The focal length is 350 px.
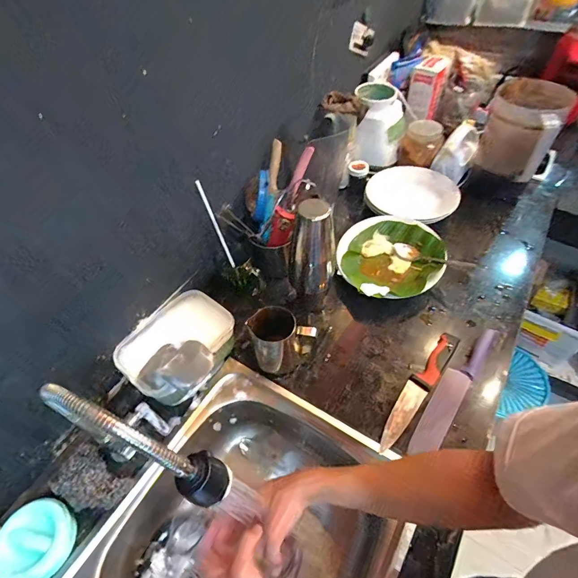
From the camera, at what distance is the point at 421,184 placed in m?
0.93

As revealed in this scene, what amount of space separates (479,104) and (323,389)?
1.12 metres

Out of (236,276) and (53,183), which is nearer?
(53,183)

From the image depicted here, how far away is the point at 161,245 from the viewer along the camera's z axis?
692mm

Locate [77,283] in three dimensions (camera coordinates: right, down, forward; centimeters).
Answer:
(-37.7, -0.9, 63.3)

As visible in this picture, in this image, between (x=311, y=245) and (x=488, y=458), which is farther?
(x=311, y=245)

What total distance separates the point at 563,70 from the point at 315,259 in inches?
37.51

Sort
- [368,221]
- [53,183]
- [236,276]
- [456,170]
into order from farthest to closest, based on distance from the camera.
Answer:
[456,170], [368,221], [236,276], [53,183]

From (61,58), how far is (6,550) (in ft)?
2.31

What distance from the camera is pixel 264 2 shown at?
0.72 m

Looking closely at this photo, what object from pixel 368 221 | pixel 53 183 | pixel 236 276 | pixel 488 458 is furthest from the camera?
pixel 368 221

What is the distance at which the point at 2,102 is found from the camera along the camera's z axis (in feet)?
1.64

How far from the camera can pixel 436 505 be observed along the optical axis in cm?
41.1

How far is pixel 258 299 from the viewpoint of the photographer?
0.78 meters

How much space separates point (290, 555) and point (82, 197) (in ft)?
2.12

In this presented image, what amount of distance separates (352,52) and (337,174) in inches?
13.22

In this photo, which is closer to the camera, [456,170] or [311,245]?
[311,245]

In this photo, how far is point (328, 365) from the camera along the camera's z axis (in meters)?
0.68

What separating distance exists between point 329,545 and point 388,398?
0.26 m

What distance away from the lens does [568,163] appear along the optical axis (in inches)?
44.21

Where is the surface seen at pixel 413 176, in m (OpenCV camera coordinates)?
(0.329, -0.297, 0.939)

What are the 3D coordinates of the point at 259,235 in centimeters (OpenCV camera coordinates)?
(-6.4, -11.9, 78.0)

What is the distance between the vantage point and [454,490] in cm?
40.9
